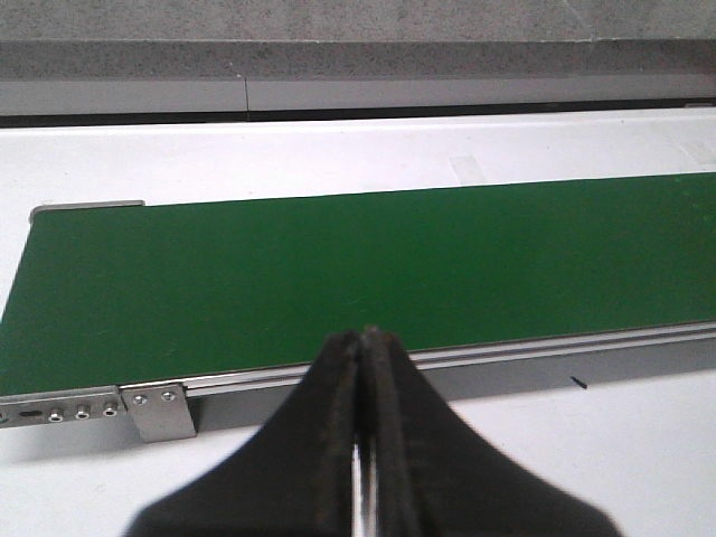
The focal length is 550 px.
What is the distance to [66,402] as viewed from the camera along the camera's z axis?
0.30m

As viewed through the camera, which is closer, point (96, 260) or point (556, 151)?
point (96, 260)

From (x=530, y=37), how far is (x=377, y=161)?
0.21 m

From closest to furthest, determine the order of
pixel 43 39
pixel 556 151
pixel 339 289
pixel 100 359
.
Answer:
pixel 100 359 → pixel 339 289 → pixel 43 39 → pixel 556 151

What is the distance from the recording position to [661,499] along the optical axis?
1.176 ft

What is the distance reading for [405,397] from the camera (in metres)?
0.09

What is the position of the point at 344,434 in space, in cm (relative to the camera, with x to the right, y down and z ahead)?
(-0.2, 2.8, 8.0)

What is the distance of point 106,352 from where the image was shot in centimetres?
32.5

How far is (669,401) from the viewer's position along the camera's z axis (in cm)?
40.9

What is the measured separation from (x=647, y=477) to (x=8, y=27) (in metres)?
0.65

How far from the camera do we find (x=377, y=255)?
394mm

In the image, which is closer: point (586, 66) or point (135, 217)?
point (135, 217)

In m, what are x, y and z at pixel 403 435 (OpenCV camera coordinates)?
(0.006, 0.027, 0.077)

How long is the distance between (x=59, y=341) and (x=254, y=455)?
12.05 inches

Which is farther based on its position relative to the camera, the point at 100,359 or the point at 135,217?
the point at 135,217

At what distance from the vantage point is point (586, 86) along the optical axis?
0.65 metres

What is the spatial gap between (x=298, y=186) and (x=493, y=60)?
9.90 inches

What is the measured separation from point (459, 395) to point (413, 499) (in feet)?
1.15

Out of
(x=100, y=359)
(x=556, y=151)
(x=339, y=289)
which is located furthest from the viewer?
(x=556, y=151)

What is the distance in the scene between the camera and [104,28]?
0.53m

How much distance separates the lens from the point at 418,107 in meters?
0.64

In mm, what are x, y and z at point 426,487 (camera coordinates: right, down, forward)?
(8, 29, 66)

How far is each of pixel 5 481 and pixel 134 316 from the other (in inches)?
4.98
